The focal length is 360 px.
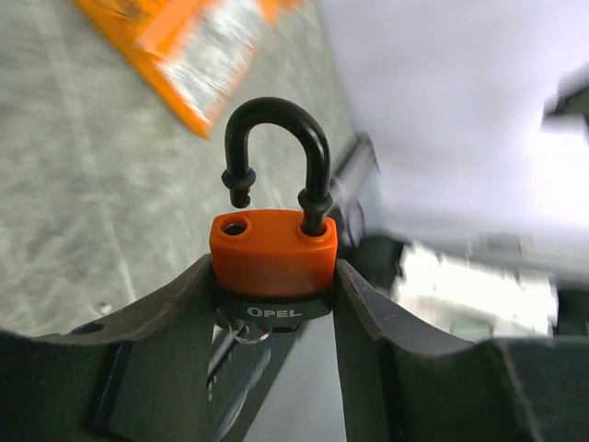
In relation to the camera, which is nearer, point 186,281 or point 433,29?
point 186,281

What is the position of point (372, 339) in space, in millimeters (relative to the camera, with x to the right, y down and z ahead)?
(16, 23, 72)

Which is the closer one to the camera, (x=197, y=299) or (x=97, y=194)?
(x=197, y=299)

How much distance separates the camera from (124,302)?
1.085 feet

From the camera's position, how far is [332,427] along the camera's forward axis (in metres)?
0.73

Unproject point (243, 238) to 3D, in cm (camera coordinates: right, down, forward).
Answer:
(-1.6, 0.5, 11.4)

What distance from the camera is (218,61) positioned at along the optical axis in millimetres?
358

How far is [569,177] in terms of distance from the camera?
24.17 inches

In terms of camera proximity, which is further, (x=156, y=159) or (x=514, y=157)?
(x=514, y=157)

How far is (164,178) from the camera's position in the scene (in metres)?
0.35

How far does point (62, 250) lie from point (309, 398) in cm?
50.2

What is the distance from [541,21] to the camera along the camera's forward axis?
1.595 ft

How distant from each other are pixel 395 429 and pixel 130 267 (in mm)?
317

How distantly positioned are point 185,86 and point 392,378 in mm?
327

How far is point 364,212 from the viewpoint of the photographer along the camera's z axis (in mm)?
756

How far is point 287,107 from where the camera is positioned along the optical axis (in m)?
0.09

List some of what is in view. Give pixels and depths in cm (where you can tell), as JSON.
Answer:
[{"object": "black shackle", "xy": [275, 119], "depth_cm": 9.6}, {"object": "key", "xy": [250, 333]}, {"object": "orange padlock", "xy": [273, 250], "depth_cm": 11.2}]

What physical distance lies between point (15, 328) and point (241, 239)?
0.816ft
